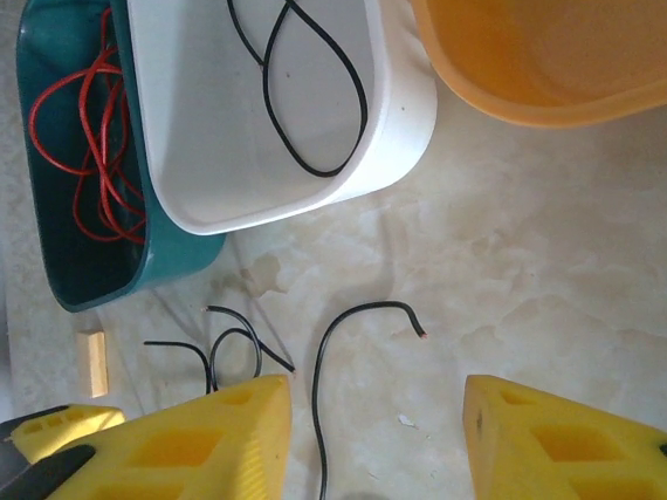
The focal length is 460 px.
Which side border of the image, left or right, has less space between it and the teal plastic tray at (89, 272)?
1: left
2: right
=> 1
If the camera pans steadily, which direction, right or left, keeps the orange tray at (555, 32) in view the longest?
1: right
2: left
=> 1
